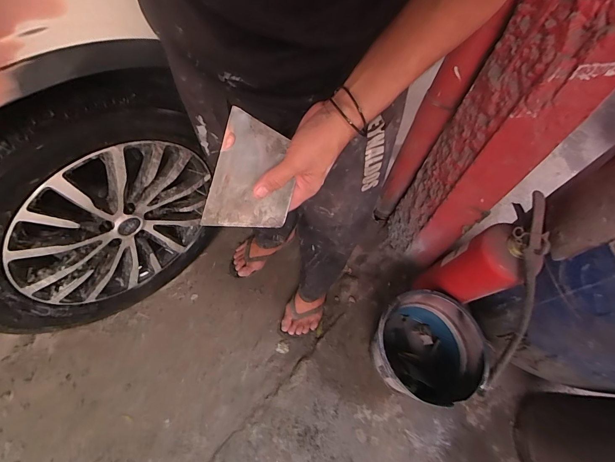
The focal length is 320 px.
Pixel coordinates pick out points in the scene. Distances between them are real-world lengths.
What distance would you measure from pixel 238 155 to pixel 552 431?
82.2 centimetres

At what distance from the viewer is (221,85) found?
42.1 cm

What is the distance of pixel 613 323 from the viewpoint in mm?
488

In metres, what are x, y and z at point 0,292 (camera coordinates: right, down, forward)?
(-0.585, 0.118, 0.607)

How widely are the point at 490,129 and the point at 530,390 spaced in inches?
24.82

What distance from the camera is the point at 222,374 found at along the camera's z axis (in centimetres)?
88.6

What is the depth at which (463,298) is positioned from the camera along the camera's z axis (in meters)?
0.722

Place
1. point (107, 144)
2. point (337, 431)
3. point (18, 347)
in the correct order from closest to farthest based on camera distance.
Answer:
point (107, 144)
point (337, 431)
point (18, 347)

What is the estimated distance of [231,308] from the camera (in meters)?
0.990

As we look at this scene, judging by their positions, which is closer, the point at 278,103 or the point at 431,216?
the point at 278,103

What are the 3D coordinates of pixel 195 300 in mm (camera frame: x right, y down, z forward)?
(-355, 221, 1006)

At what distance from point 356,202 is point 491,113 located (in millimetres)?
286

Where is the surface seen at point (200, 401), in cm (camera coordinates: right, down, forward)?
(-28.6, 45.6, 84.9)

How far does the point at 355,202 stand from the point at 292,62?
30.4 centimetres

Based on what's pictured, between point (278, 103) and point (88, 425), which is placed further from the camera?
point (88, 425)

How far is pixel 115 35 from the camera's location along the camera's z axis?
44.3 centimetres

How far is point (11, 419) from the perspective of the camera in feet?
2.668

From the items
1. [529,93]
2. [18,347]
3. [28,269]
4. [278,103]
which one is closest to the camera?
[278,103]

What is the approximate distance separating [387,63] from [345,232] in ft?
1.271

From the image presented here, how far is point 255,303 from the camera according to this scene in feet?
3.277

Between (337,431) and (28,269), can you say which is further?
(337,431)

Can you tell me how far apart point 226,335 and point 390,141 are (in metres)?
0.733

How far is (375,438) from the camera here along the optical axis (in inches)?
30.08
